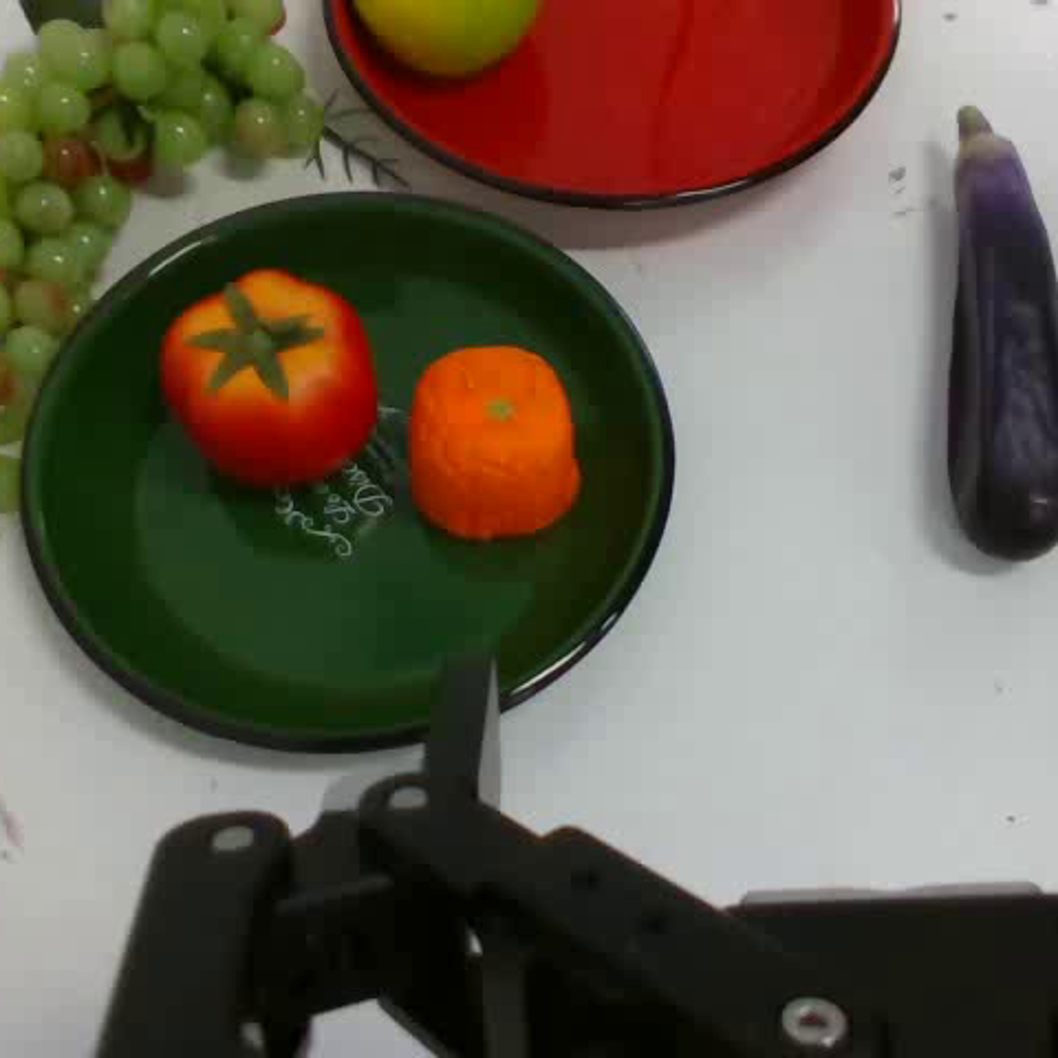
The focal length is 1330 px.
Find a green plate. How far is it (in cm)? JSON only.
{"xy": [289, 622], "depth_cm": 46.1}
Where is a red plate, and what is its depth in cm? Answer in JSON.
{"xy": [631, 104], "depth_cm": 57.1}
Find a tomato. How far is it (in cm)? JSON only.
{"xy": [265, 369], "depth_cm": 43.9}
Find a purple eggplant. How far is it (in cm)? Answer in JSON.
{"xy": [1008, 375], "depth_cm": 47.4}
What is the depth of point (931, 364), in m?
0.521
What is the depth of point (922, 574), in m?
0.480
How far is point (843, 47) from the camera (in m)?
0.574
